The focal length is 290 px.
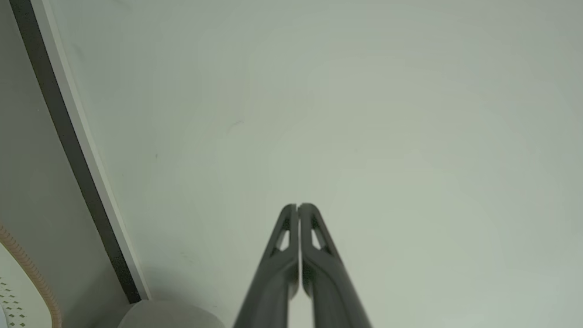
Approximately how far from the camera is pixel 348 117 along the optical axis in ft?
1.84

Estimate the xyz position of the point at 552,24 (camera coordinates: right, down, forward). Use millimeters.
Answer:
(435, -234, 475)

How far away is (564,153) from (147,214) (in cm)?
92.6

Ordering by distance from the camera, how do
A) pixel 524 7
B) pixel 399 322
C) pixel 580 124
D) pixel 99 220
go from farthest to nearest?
pixel 399 322 > pixel 99 220 > pixel 580 124 > pixel 524 7

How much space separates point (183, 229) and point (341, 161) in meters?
0.42

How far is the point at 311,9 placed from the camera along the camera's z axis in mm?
488

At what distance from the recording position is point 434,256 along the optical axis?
2.295ft

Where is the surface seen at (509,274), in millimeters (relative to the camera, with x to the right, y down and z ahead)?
(571, 288, 707)

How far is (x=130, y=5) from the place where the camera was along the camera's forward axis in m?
0.49

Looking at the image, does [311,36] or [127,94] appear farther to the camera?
[127,94]

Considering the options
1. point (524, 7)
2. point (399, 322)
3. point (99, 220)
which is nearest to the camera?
point (524, 7)

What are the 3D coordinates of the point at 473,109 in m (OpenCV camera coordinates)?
(0.345, -0.104, 0.543)

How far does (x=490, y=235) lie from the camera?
2.167 ft

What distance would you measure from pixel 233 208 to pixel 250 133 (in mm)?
192

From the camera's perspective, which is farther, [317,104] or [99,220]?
[99,220]

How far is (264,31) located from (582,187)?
733mm

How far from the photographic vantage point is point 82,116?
0.58 metres

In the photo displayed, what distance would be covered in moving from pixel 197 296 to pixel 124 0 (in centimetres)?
73.3

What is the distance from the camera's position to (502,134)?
1.833 feet

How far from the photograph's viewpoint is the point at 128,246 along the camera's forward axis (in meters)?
0.72

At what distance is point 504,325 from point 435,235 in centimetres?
44.4

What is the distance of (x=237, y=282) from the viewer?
0.77 meters
